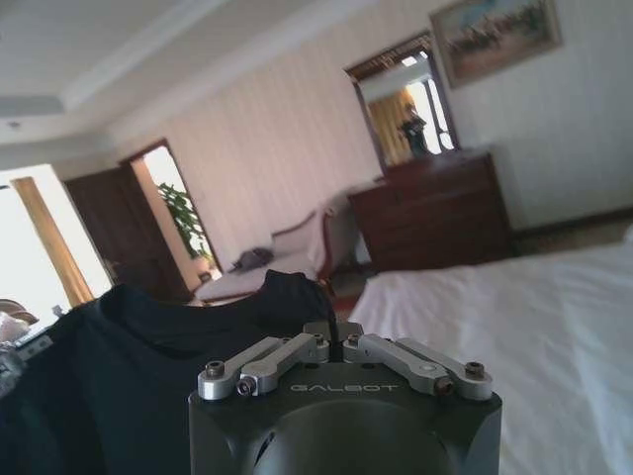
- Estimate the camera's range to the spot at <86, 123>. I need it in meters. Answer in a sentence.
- Looking through the camera, the spot at <86, 123> is about 4.229 meters away.
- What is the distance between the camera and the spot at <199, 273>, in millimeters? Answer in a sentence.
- The camera sees the spot at <199, 273> at a depth of 5688 millimeters.
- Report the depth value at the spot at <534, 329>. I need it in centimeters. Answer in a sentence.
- The spot at <534, 329> lies at roughly 108.2 centimeters from the camera.
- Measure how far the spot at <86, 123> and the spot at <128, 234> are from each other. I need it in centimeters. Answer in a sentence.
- The actual distance between the spot at <86, 123> and the spot at <128, 234> is close to 137.3 centimeters.
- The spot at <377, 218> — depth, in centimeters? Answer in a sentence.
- From the lens, the spot at <377, 218> is about 330.6 centimeters away.
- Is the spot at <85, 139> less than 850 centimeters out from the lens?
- Yes.
